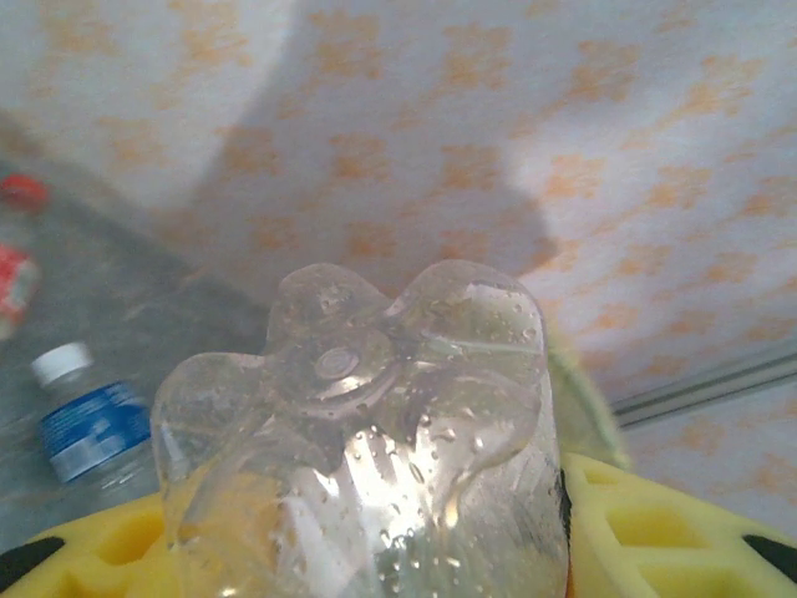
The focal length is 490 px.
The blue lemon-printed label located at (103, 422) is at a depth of 330 mm.
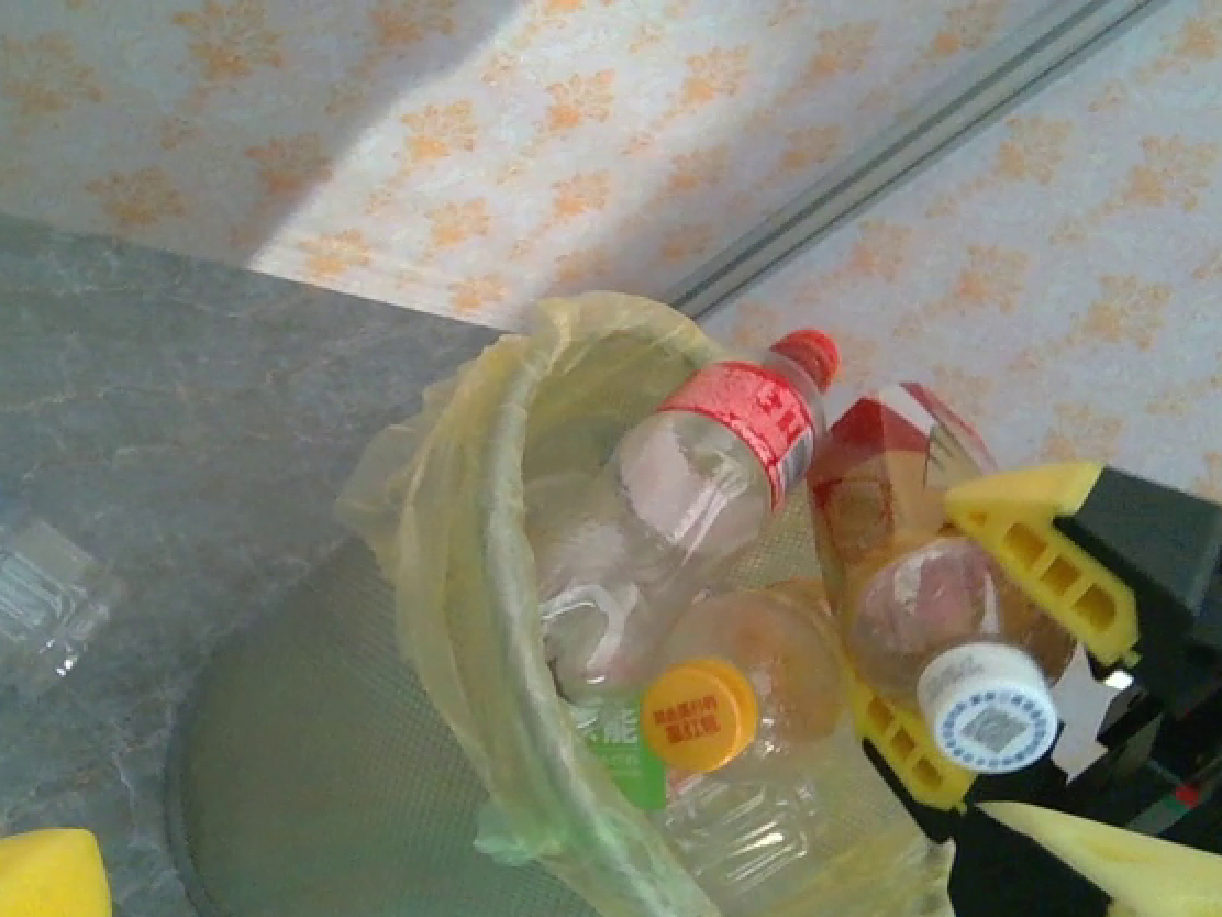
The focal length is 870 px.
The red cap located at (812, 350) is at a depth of 386 mm.
